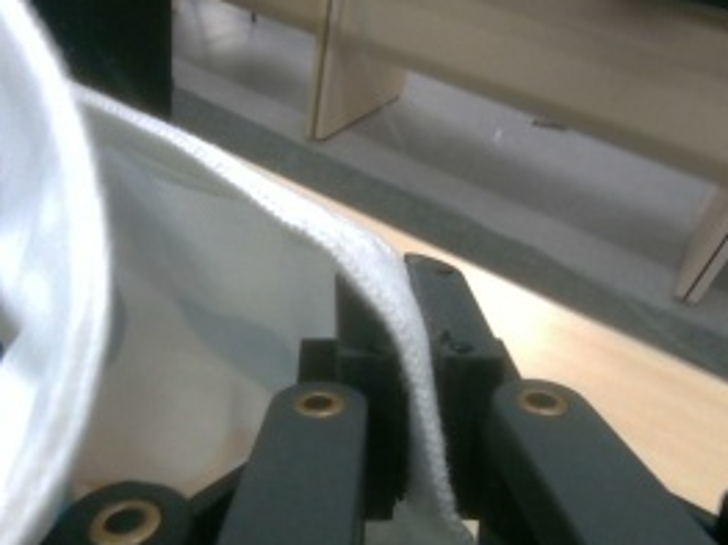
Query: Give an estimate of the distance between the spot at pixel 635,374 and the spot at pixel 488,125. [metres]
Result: 2.007 metres
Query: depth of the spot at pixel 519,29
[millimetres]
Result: 1519 millimetres
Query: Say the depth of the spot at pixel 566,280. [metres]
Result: 1.687 metres
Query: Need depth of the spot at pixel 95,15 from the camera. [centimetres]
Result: 138.8 centimetres
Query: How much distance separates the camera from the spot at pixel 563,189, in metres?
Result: 2.052 metres
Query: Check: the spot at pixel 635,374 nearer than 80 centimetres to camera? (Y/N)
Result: Y
